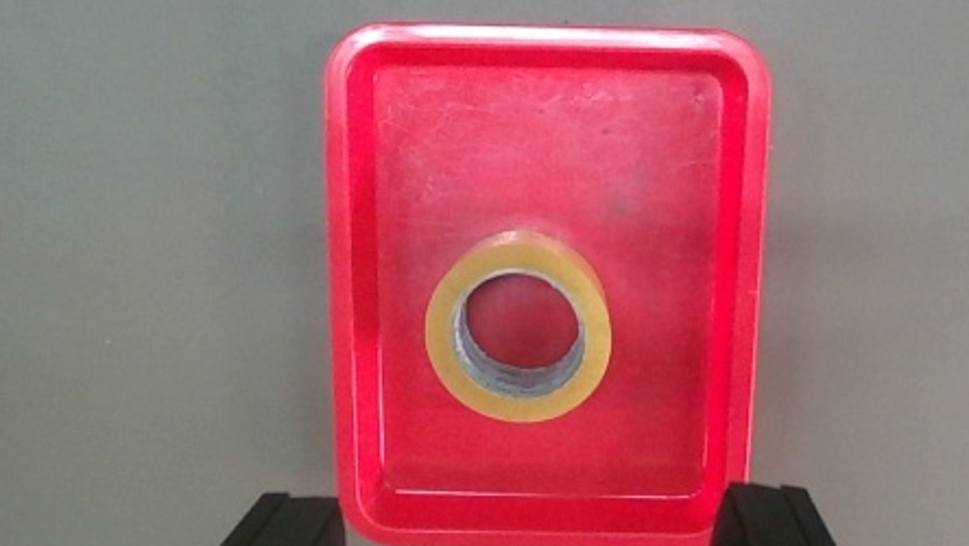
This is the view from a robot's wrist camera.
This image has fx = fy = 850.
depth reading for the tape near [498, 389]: 52.3 cm
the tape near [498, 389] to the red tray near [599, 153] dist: 16.0 cm
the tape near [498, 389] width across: 11.3 cm
